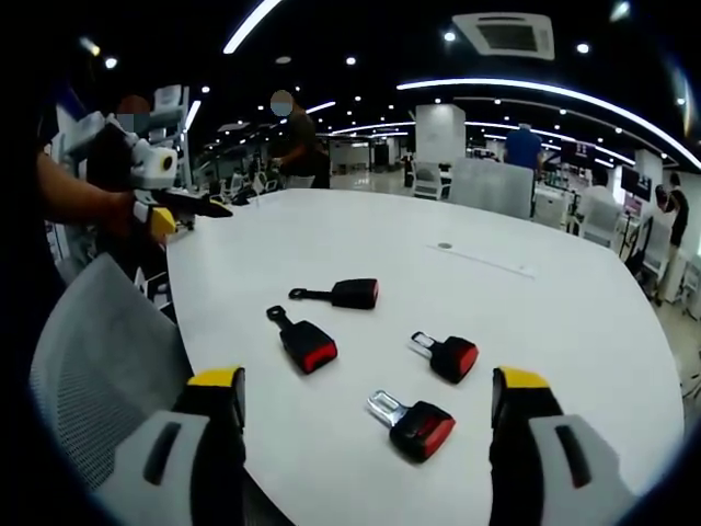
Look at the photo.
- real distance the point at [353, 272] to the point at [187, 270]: 470 millimeters
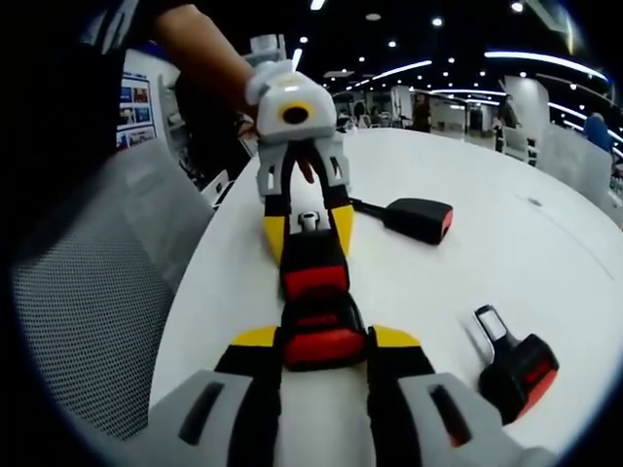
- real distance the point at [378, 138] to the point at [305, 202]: 797 millimeters
